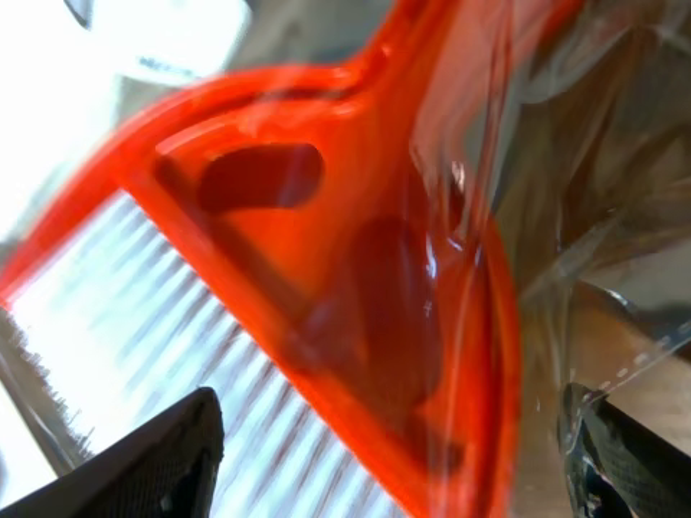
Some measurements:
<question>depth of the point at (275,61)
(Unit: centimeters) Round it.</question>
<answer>22 cm.</answer>
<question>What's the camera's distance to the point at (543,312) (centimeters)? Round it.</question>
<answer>12 cm.</answer>
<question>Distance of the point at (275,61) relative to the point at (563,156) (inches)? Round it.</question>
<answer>6 in.</answer>
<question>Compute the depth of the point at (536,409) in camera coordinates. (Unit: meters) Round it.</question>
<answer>0.13 m.</answer>
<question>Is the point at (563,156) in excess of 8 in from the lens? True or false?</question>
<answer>False.</answer>
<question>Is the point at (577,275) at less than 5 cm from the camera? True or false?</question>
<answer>False.</answer>
